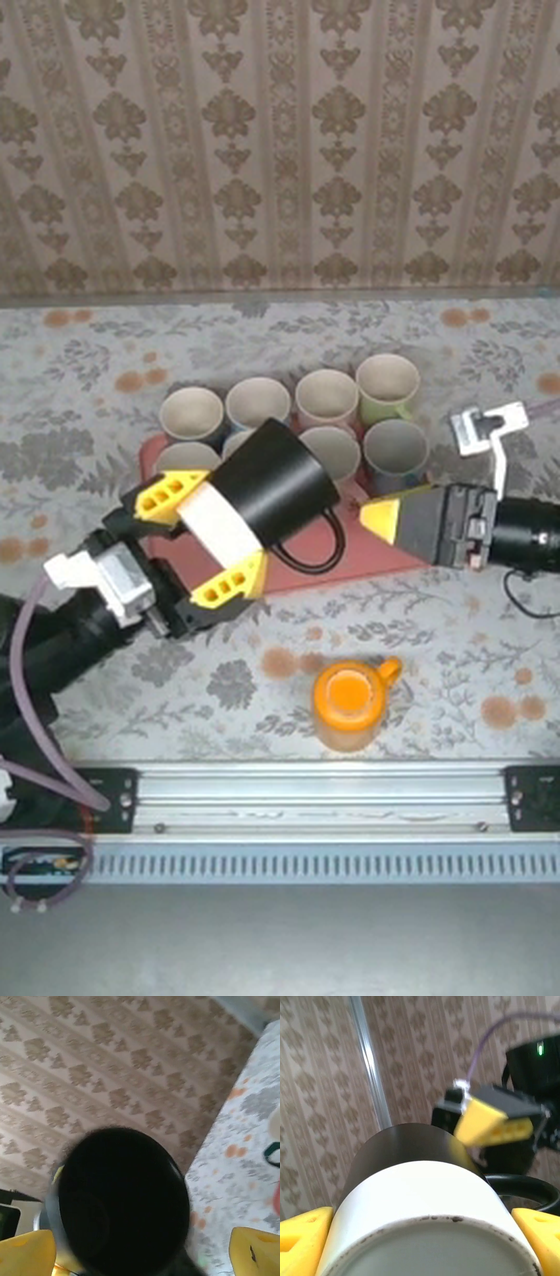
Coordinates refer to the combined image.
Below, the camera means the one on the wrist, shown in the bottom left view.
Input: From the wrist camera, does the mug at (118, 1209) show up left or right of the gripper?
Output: left
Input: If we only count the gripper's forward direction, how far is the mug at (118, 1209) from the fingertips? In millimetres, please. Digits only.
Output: 73
